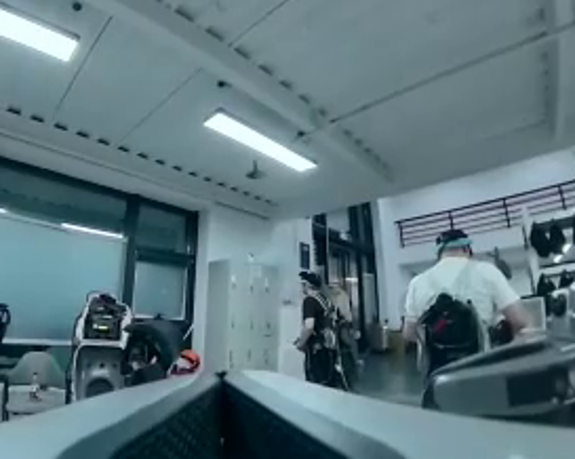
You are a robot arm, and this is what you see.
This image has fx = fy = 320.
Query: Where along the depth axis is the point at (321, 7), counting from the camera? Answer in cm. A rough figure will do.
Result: 162 cm
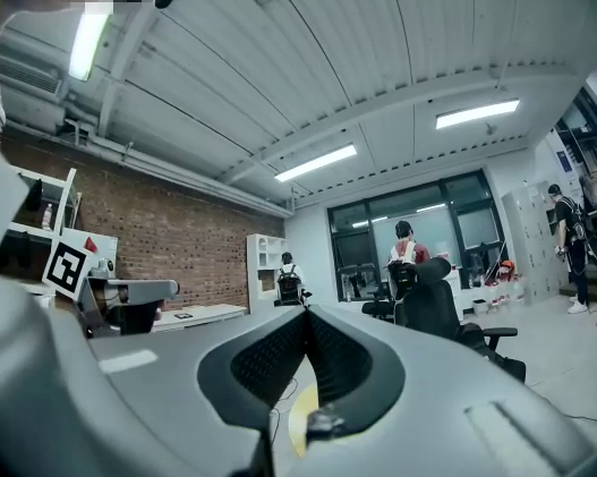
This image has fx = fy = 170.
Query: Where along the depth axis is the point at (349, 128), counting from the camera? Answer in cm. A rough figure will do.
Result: 185 cm
